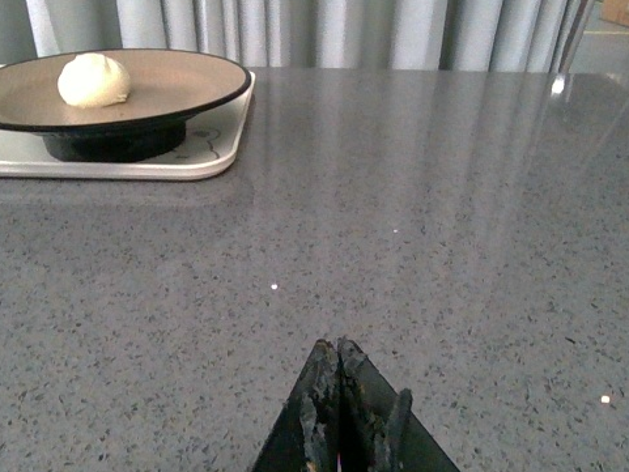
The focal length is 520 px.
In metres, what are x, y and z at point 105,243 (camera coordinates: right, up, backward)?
(-0.122, -0.005, -0.295)

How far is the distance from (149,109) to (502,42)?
1.548 feet

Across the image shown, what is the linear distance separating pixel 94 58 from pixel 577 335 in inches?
15.42

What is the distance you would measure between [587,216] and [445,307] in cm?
15.2

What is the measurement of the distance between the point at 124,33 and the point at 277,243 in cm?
47.1

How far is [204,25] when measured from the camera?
0.622 m

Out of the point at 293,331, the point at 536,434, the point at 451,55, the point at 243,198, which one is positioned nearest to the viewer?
the point at 536,434

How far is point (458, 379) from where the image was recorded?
0.220 meters

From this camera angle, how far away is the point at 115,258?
0.283 meters

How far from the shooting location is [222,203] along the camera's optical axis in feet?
1.123

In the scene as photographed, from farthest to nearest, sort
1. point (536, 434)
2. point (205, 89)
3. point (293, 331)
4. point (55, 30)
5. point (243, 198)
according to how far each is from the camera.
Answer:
point (55, 30) → point (205, 89) → point (243, 198) → point (293, 331) → point (536, 434)

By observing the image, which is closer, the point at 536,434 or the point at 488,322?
the point at 536,434

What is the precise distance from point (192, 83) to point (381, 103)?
197 millimetres

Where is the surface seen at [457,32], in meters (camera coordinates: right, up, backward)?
(0.180, 0.259, -0.672)

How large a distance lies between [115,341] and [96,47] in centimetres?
55.8

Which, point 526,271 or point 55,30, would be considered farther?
point 55,30

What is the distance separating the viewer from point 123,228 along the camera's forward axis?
1.019 ft

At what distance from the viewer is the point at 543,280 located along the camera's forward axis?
0.284m

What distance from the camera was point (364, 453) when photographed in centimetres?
7.7

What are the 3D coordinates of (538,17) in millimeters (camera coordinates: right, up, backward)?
(274, 269, -655)

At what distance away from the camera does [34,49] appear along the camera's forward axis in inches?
26.54

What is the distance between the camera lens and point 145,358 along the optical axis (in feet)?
0.720

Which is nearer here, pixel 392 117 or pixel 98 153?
pixel 98 153
